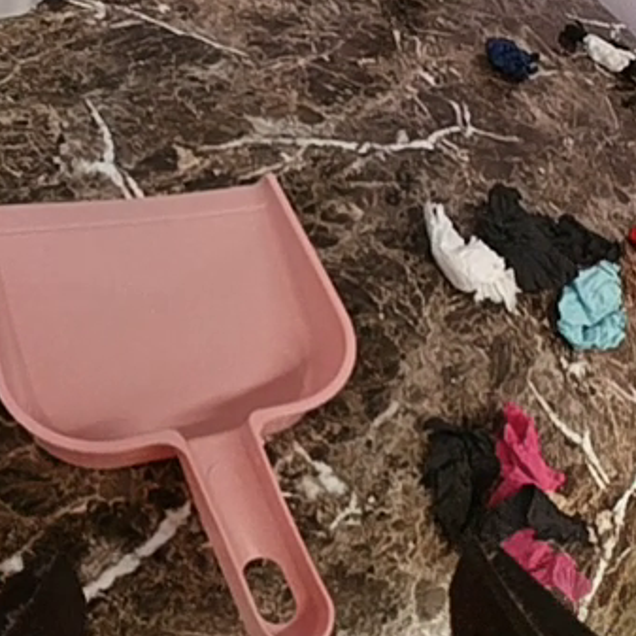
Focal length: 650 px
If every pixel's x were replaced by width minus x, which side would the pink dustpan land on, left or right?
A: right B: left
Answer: A: right
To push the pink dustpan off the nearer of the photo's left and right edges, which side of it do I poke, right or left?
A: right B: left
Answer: A: right
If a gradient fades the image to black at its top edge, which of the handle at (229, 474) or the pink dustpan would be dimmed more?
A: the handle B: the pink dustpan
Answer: B: the pink dustpan
